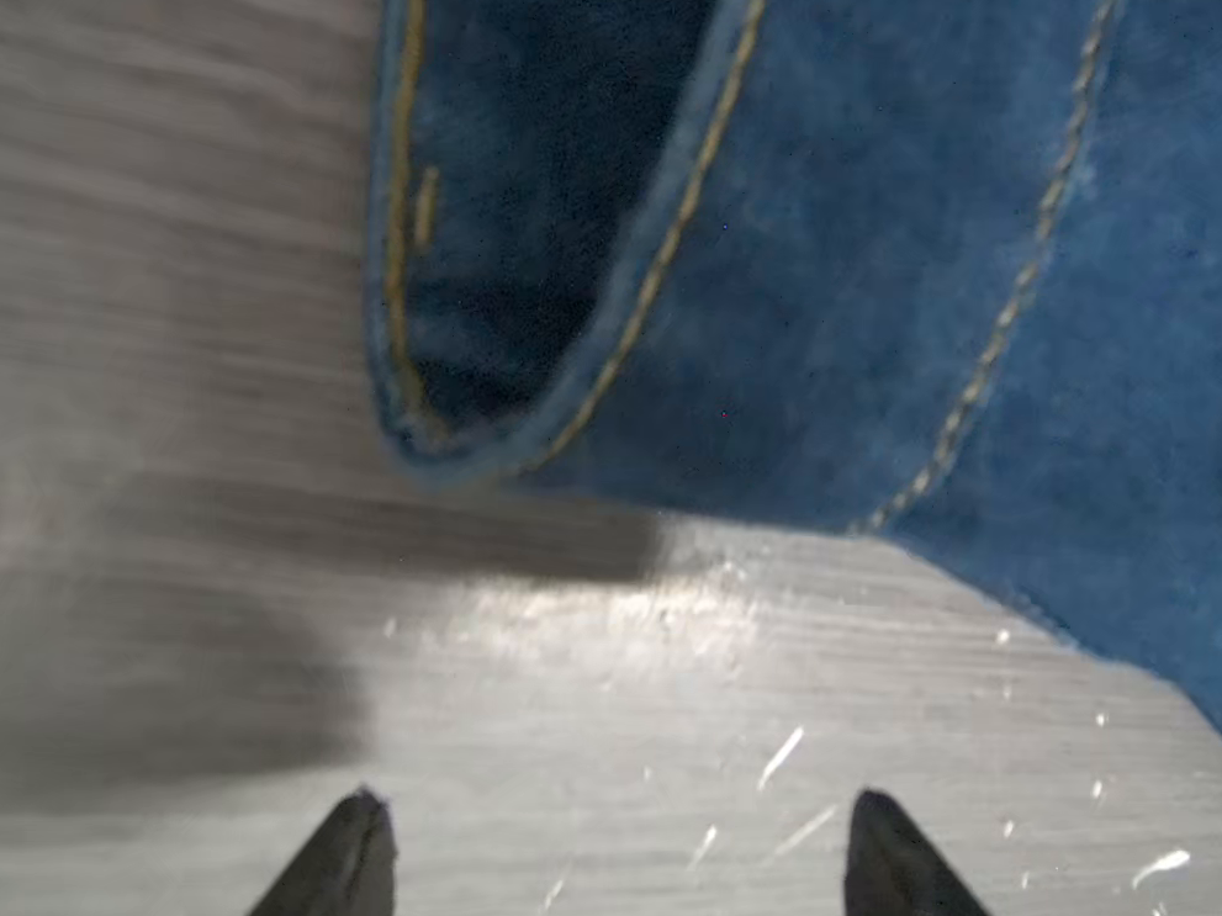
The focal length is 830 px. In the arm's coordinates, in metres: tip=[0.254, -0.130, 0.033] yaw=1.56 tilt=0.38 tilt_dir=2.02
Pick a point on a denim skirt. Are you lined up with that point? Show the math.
Denim skirt: pixel (1125, 242)
Where the gripper would land: (549, 736)
Error right in the image ≈ 0.069 m
Error up in the image ≈ 0.061 m
Image right, in the arm's axes = (cos(yaw), sin(yaw)) = (cos(1.56), sin(1.56)) = (0.011, 1.000)
Image up, in the arm's axes = (-sin(yaw), cos(yaw)) = (-1.000, 0.011)
Move = error right × image right + error up × image up = 0.069 × (0.011, 1.000) + 0.061 × (-1.000, 0.011) = (-0.060, 0.070) m
New position = tip + move = (0.254, -0.130) + (-0.060, 0.070) = (0.194, -0.060) m
Length of the move = √((-0.060)² + 0.070²) = 0.092 m
Lined up (within 0.02 m)? 0.092 ≥ 0.02, so no
